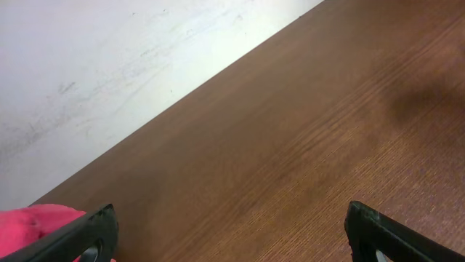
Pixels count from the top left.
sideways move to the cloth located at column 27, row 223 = left by 7.6 inches
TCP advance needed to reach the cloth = 3.5 inches
